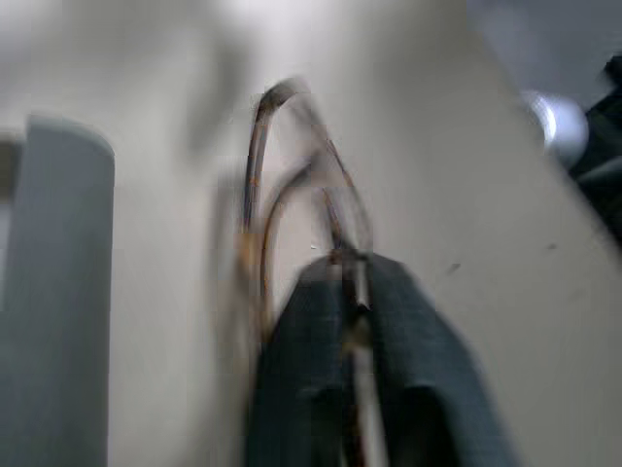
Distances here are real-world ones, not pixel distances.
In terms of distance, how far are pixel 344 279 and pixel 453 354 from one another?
0.029 m

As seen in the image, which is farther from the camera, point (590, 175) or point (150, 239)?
point (590, 175)

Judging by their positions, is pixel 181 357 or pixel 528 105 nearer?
pixel 181 357

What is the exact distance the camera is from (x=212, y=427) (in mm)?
101

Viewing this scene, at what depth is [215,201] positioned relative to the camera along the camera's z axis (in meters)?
0.133

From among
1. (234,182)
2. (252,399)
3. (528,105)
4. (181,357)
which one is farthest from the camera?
(528,105)

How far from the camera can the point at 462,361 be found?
2.51 inches

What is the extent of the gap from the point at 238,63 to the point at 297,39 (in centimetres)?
3.1

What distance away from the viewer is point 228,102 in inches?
6.02

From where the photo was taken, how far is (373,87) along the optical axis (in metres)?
0.162

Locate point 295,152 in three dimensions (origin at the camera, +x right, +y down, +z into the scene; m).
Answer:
(-0.006, -0.031, 0.144)

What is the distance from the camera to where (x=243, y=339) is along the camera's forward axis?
11.2cm

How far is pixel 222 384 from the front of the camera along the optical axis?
10.6 cm

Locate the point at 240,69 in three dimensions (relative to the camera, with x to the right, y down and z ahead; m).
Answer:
(-0.031, -0.070, 0.162)

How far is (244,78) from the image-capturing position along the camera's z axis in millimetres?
159

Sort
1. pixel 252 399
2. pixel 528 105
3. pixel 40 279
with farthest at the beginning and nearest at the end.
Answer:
pixel 528 105 > pixel 40 279 > pixel 252 399

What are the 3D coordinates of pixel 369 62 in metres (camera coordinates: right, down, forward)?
(0.025, -0.076, 0.169)

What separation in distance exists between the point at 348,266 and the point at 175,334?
5.7 cm

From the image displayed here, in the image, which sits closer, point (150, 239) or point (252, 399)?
point (252, 399)

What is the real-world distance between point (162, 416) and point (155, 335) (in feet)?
0.074

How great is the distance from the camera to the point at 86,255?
0.098 m
